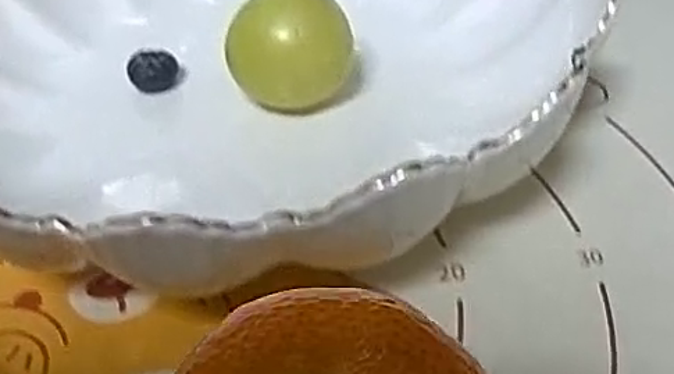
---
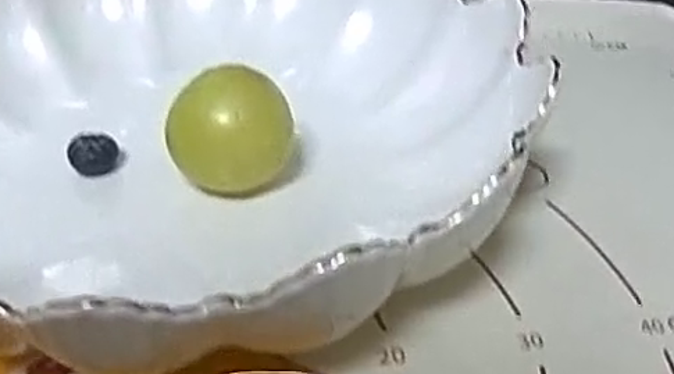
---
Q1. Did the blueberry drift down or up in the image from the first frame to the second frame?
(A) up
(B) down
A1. (B)

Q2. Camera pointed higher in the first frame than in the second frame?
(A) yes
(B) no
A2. (B)

